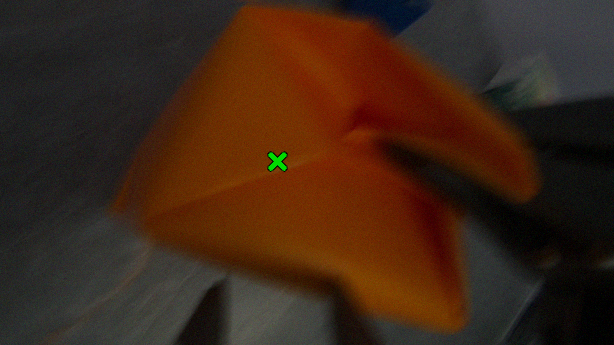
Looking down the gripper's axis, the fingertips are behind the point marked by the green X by 1.0 cm.
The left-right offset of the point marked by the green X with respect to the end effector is 0.3 cm right.
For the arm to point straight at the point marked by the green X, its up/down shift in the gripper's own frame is 4.5 cm up.
